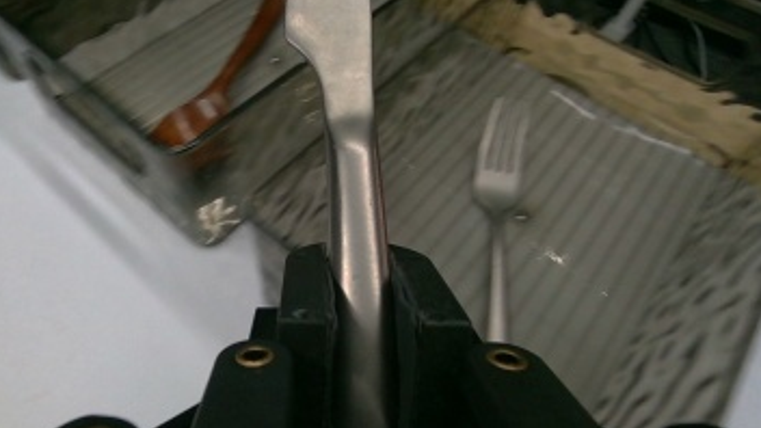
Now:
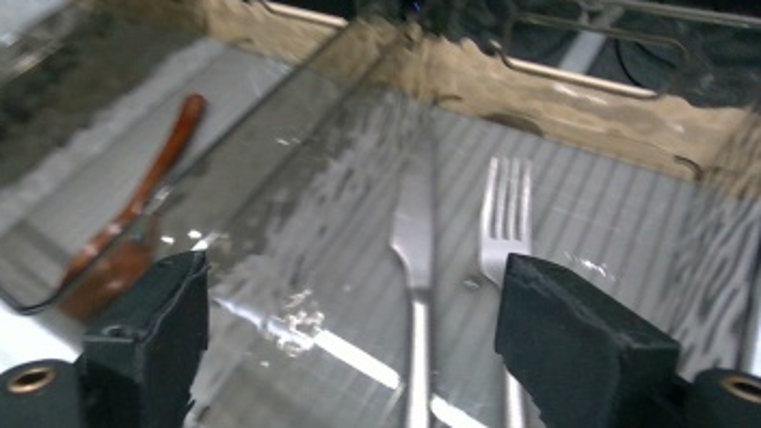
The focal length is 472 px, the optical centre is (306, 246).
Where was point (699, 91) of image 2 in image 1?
[753, 89]
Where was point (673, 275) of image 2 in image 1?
[688, 240]
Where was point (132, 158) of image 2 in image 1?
[209, 43]
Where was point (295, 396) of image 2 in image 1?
hidden
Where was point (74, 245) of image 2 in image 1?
[150, 113]
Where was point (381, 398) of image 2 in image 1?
hidden
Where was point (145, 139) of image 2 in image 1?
[222, 26]
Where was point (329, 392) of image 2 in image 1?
hidden
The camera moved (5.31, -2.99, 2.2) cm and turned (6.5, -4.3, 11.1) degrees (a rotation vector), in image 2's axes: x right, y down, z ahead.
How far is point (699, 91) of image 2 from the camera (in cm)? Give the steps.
Match in image 1: (753, 89)
Lens distortion: small
Corrected for the turn = (753, 89) rotated by (-6.5, 4.3, -11.1) degrees = (768, 49)
Shift in x = 768 - 699 = 69 px
Pixels from centre = 768 - 306 = 462 px
Depth = (focal length * move right - pixels from centre * move ahead) / shift = (472 * 5.31 - 462 * 2.2) / 69 = (2506.32 - 1016.4) / 69 = 1489.92 / 69 = 21.6 cm
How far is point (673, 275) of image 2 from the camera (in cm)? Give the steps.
Match in image 1: (688, 240)
Lens distortion: small
Corrected for the turn = (688, 240) rotated by (-6.5, 4.3, -11.1) degrees = (745, 213)
Shift in x = 745 - 673 = 72 px
Pixels from centre = 745 - 306 = 439 px
Depth = (focal length * move right - pixels from centre * move ahead) / shift = (472 * 5.31 - 439 * 2.2) / 72 = (2506.32 - 965.8) / 72 = 1540.52 / 72 = 21.4 cm
